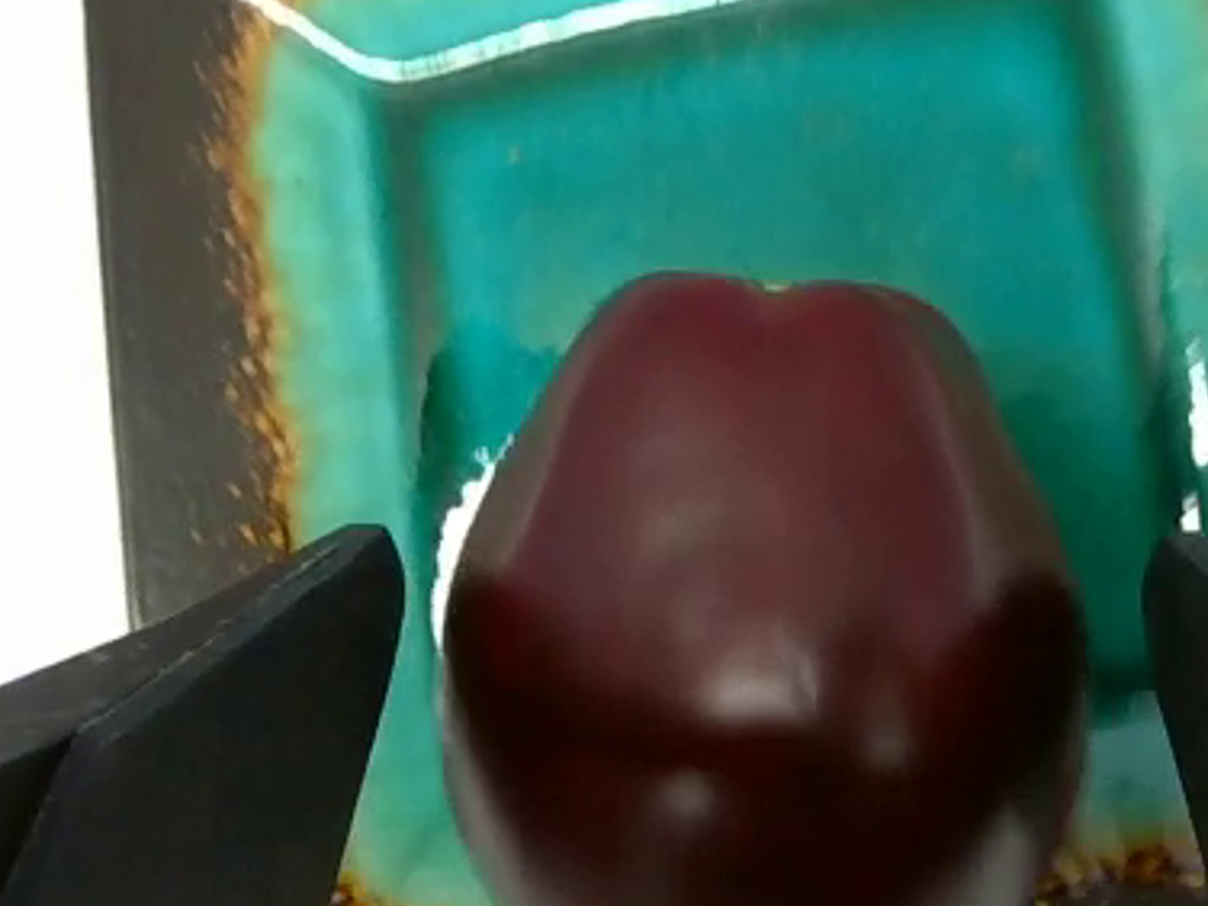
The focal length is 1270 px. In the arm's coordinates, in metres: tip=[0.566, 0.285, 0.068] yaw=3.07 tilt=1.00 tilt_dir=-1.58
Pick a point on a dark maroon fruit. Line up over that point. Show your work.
Dark maroon fruit: at (759, 705)
Going straight down, the gripper lands at: (766, 554)
Offset right in the picture ≈ 0.003 m
Offset up in the picture ≈ -0.014 m
Picture right, in the arm's axes = (cos(yaw), sin(yaw)) = (cos(3.07), sin(3.07)) = (-0.997, 0.072)
Picture up, in the arm's axes = (-sin(yaw), cos(yaw)) = (-0.072, -0.997)
Move = offset right × picture right + offset up × picture up = 0.003 × (-0.997, 0.072) + (-0.014) × (-0.072, -0.997) = (-0.002, 0.014) m
Target = tip + move = (0.566, 0.285) + (-0.002, 0.014) = (0.564, 0.299) m
Distance to move = √((-0.002)² + 0.014²) = 0.014 m
Lined up before the move (within 0.02 m)? 0.014 < 0.02, so yes
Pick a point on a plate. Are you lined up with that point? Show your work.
Plate: at (168, 258)
Going straight down, the gripper lands at: (766, 554)
Offset right in the picture ≈ -0.099 m
Offset up in the picture ≈ 0.047 m
Picture right, in the arm's axes = (cos(yaw), sin(yaw)) = (cos(3.07), sin(3.07)) = (-0.997, 0.072)
Picture up, in the arm's axes = (-sin(yaw), cos(yaw)) = (-0.072, -0.997)
Move = offset right × picture right + offset up × picture up = -0.099 × (-0.997, 0.072) + 0.047 × (-0.072, -0.997) = (0.095, -0.054) m
Target = tip + move = (0.566, 0.285) + (0.095, -0.054) = (0.661, 0.231) m
Distance to move = √(0.095² + (-0.054)²) = 0.109 m
Lined up (within 0.02 m)? 0.109 ≥ 0.02, so no
